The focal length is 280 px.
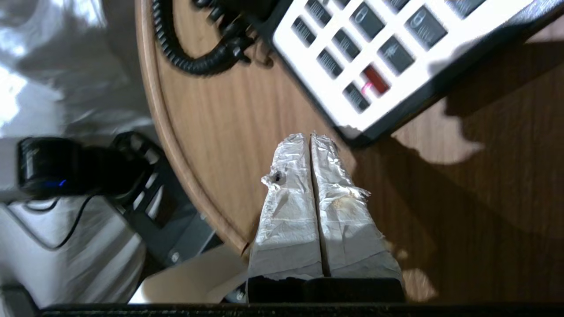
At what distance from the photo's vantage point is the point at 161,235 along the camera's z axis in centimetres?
49.3

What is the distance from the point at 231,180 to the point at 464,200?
0.605 feet

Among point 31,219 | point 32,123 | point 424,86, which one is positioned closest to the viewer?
point 424,86

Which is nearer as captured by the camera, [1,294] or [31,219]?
[31,219]

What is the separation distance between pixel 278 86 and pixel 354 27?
0.269 ft

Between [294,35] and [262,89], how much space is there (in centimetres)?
6.6

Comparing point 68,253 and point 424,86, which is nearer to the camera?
point 424,86

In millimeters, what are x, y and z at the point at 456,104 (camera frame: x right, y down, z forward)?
(91, -30, 148)

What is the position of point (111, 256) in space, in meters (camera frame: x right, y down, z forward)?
(-0.487, 0.270, 0.791)

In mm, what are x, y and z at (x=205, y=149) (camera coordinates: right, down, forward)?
(-75, -11, 275)

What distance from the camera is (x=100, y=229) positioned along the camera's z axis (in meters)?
0.73

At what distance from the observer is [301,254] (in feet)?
0.24

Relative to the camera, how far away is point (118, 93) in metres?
0.52

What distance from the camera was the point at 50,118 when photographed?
49.5cm

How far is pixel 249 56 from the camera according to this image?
0.21 meters

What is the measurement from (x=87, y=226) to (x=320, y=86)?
0.78 m

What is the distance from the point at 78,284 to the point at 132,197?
0.45 m

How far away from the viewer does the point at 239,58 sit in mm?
189

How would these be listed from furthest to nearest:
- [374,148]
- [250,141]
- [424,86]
1. [250,141]
2. [374,148]
3. [424,86]

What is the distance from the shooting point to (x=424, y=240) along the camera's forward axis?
176mm

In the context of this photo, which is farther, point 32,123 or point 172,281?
point 32,123

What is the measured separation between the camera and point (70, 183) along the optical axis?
0.40m
